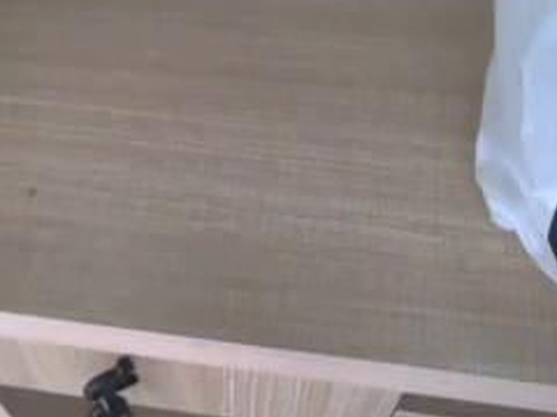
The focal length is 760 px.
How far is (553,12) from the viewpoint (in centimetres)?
32.8

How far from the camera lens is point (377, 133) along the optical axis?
1.381 feet

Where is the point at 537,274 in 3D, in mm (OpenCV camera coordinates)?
(122, 33, 377)

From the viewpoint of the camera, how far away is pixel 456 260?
0.378 meters

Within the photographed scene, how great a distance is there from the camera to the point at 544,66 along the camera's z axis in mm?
323

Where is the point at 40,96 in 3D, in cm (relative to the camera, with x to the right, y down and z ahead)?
(-13.7, -6.4, 41.9)

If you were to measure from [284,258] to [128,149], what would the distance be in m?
0.106

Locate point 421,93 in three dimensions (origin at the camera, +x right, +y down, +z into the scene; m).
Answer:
(0.078, -0.063, 0.439)

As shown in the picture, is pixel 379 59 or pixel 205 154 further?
pixel 379 59

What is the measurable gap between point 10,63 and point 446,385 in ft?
0.984

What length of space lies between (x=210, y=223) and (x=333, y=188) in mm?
67

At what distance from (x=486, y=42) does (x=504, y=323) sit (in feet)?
0.604

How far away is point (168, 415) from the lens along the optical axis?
3.000 ft

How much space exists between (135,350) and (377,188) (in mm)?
149

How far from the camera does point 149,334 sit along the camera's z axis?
34.5 centimetres

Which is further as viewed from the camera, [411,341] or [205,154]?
[205,154]

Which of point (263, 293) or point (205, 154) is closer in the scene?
point (263, 293)

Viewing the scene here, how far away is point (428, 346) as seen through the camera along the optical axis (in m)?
0.350

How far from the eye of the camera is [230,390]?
1.417 feet

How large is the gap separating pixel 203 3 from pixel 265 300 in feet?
0.688

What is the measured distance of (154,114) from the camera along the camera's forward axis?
16.40 inches

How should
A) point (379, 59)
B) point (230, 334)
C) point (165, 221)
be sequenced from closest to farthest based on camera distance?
point (230, 334), point (165, 221), point (379, 59)

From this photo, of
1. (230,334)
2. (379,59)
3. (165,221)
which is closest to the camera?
(230,334)
